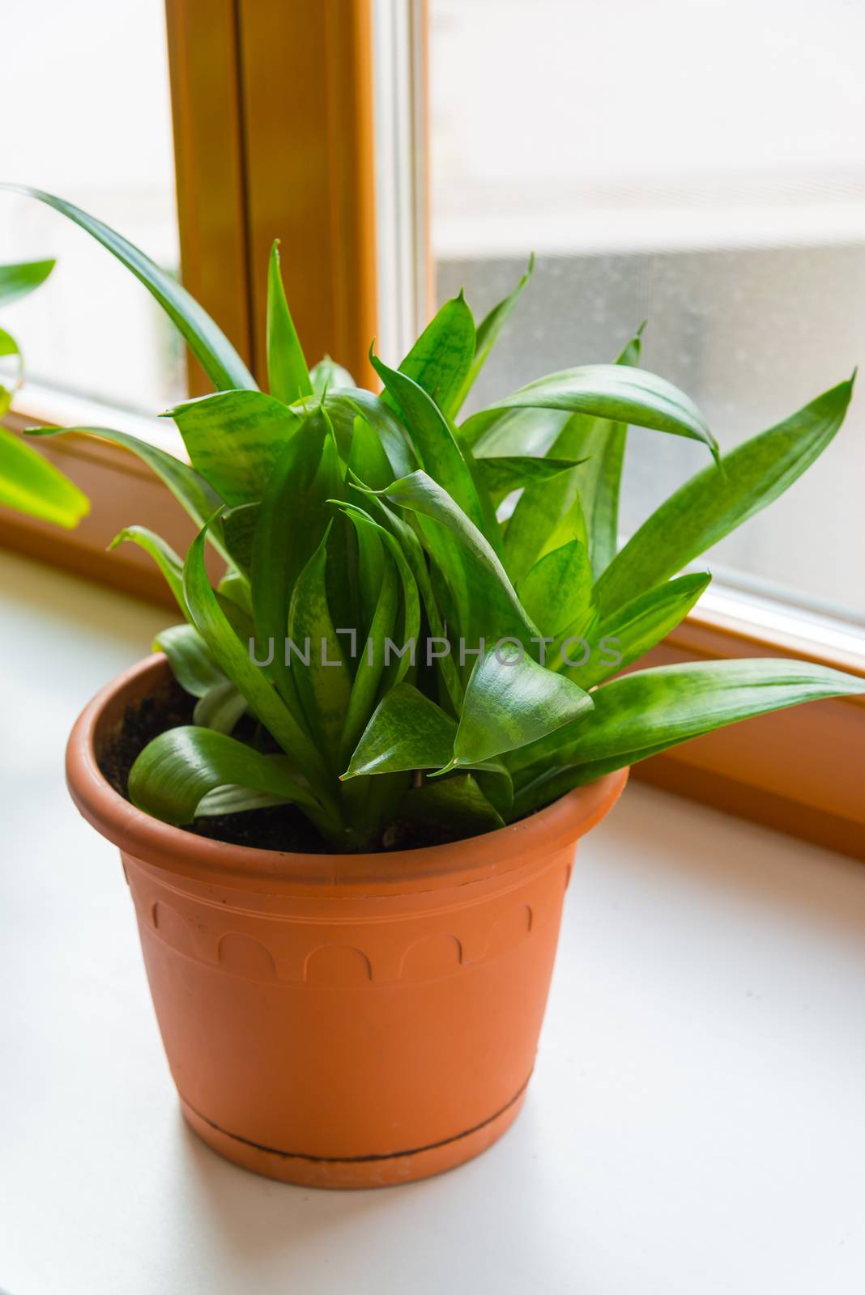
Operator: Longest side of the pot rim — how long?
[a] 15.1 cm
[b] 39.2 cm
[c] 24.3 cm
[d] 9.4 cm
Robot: a
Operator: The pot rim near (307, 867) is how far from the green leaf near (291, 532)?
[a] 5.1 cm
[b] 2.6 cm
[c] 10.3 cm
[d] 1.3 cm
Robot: c
